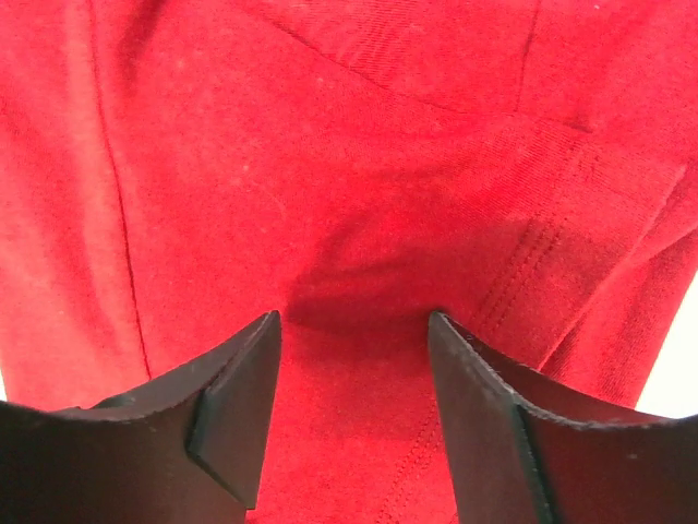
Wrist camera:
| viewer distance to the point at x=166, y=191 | 14.5 centimeters |
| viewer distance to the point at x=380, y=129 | 12.7 centimeters |
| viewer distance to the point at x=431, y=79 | 12.6 centimeters |
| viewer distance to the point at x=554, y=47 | 11.8 centimeters |
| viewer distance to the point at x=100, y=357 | 17.1 centimeters |
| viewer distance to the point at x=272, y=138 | 13.2 centimeters |
